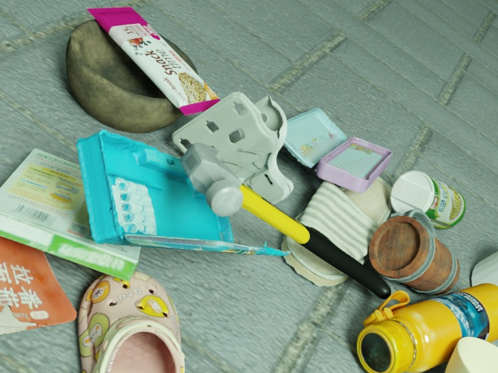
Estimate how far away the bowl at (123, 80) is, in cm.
78.8
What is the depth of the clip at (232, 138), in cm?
77.9
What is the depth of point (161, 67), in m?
0.762
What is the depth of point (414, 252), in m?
0.769
